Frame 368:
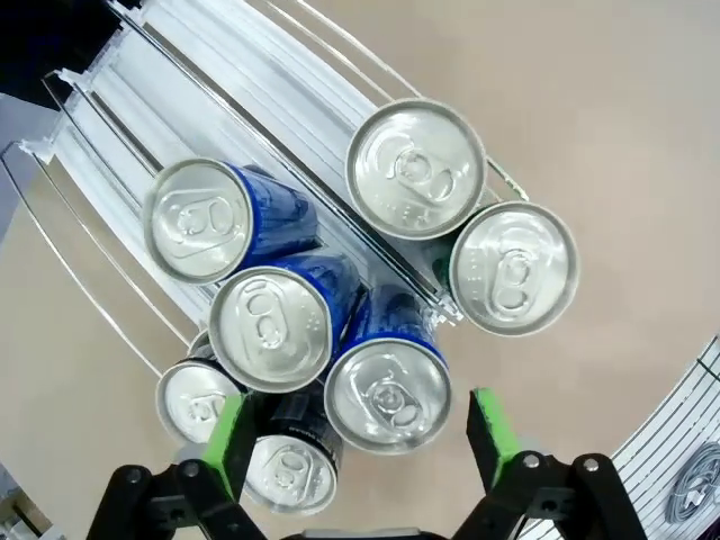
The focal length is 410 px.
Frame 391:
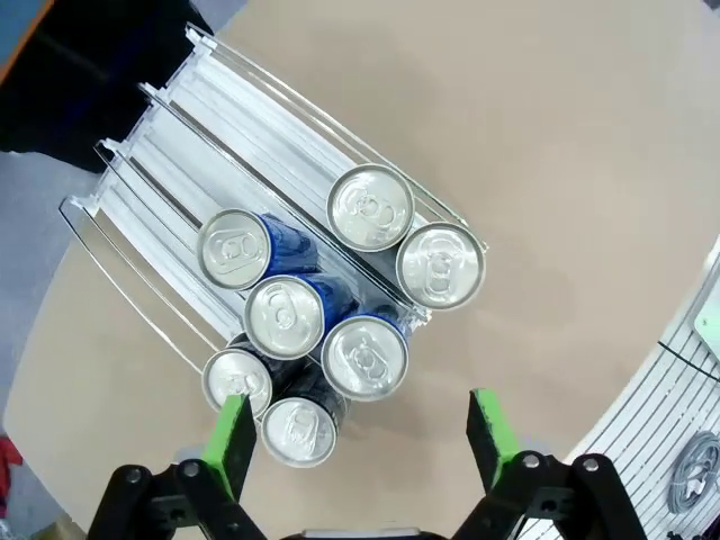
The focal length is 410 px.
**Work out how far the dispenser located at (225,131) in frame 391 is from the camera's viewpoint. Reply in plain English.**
The depth is 382 mm.

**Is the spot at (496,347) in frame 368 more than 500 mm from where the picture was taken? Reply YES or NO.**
NO

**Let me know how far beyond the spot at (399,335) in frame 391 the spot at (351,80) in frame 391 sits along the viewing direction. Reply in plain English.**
Around 137 mm deeper.

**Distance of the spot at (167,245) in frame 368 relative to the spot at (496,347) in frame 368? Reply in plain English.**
It's about 240 mm.

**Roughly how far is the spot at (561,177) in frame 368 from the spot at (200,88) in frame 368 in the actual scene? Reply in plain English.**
Roughly 286 mm in a straight line.

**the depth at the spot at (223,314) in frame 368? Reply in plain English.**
Roughly 158 mm.

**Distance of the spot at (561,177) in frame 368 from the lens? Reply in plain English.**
Depth: 273 mm.

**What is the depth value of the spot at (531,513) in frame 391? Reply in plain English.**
Its depth is about 89 mm.

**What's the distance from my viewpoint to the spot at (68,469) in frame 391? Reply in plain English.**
I'd say 424 mm.

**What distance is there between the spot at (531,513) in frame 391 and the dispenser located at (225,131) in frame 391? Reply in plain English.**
Just about 405 mm.

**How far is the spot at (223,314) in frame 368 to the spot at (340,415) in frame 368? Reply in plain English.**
~63 mm

